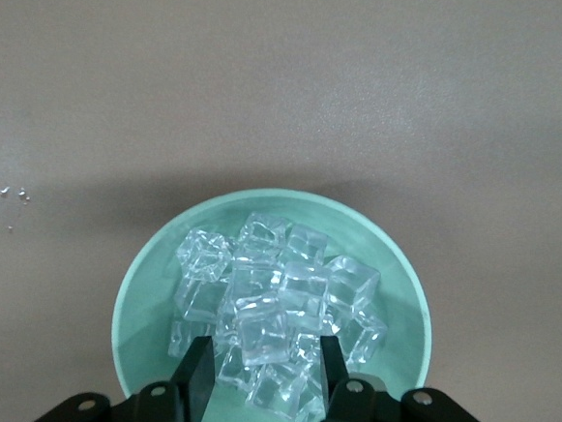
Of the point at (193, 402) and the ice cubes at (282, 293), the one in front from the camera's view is the point at (193, 402).
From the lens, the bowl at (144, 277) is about 16.5 centimeters away.
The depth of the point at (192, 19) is 19.0 centimeters.
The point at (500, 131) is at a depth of 19.2 centimeters.
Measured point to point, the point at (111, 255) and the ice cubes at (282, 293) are 9.9 centimeters apart.
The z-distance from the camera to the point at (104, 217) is 20.5 centimeters.
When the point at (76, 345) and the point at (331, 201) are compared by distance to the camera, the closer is the point at (331, 201).
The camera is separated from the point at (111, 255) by 20.8 centimeters.
